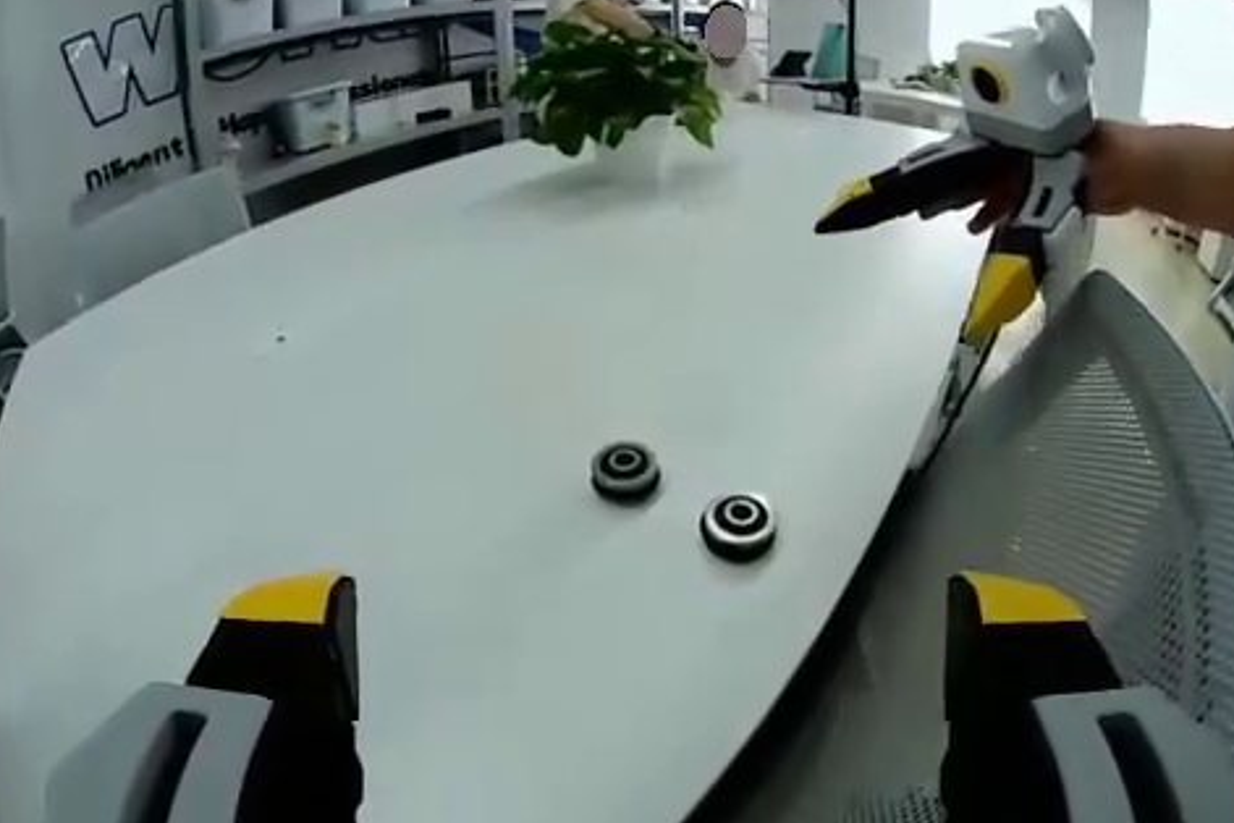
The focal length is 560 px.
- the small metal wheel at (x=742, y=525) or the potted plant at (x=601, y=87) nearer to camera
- The small metal wheel
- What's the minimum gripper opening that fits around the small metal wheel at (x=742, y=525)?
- 0.043m
